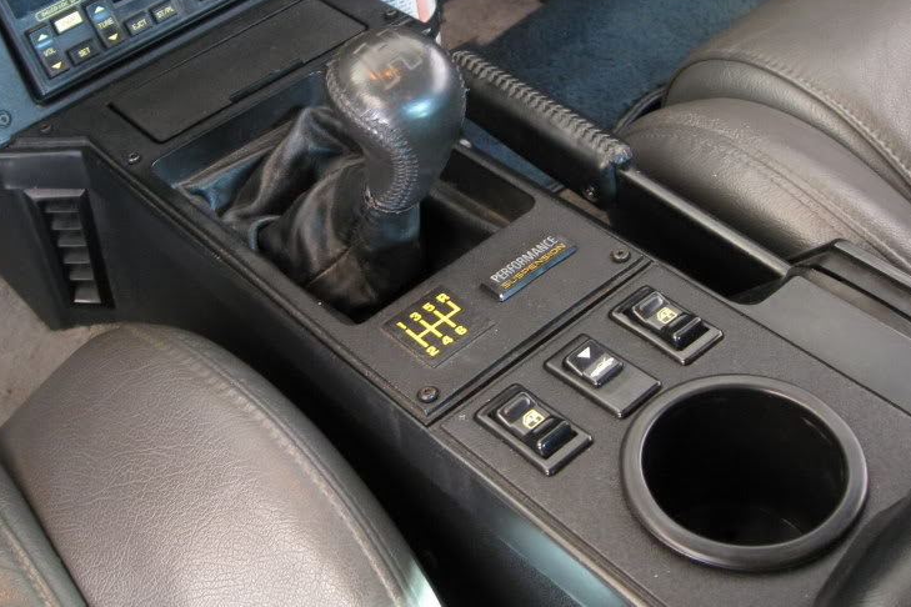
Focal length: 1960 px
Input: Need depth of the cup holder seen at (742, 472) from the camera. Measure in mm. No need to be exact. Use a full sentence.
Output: The cup holder seen at (742, 472) lies at roughly 824 millimeters from the camera.
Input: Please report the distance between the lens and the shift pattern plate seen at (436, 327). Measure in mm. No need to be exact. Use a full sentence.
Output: The z-distance from the camera to the shift pattern plate seen at (436, 327) is 866 millimeters.
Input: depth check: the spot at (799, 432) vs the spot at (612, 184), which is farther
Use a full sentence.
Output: Between the spot at (799, 432) and the spot at (612, 184), the object deeper in the scene is the spot at (612, 184).
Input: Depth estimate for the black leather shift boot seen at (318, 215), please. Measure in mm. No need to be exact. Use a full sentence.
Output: Relative to the camera, the black leather shift boot seen at (318, 215) sits at a depth of 946 millimeters.
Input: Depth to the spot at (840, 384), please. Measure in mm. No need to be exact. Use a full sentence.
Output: From where the picture was taken, the spot at (840, 384) is about 812 millimeters away.
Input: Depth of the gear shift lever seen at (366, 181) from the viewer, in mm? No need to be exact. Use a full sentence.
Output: The gear shift lever seen at (366, 181) is at a depth of 896 millimeters.
